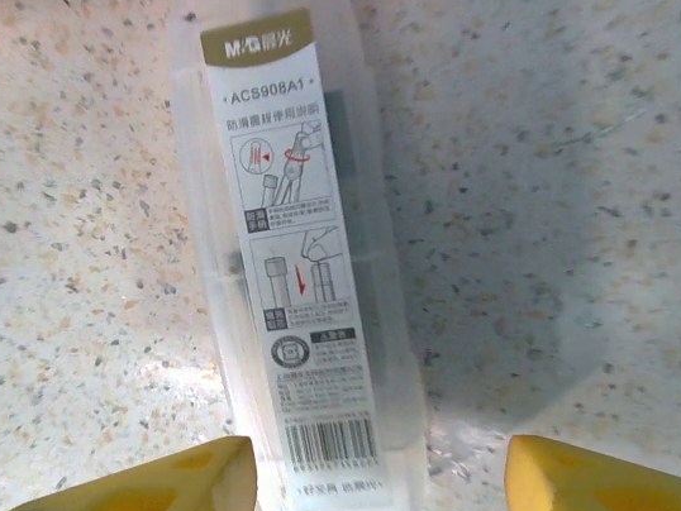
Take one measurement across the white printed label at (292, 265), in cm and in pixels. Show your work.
Physical span ~ 2.4 cm
Edge pixels: (245, 274), (349, 256)
Span in the image = sqrt((349 - 245)**2 + (274 - 256)**2) = 106 px
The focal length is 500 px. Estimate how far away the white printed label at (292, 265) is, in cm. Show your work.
Depth = focal length * physical span / span in the image = 500 * 2.4 / 106 = 11.3 cm
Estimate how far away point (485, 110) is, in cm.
11.5
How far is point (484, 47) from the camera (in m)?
0.11
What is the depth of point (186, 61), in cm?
11.6
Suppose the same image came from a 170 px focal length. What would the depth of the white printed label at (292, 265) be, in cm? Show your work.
Depth = focal length * physical span / span in the image = 170 * 2.4 / 106 = 3.8 cm
